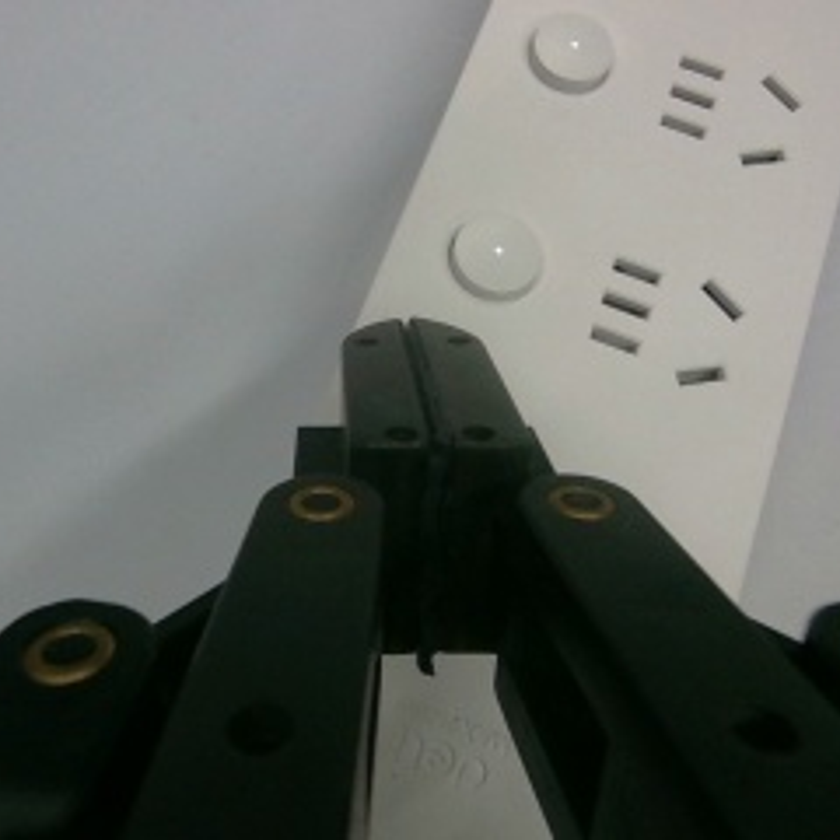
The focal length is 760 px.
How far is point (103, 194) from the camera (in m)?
0.163
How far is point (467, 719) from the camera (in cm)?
9.0
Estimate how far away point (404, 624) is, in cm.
8.5
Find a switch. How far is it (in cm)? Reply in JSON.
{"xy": [495, 257], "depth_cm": 12.6}
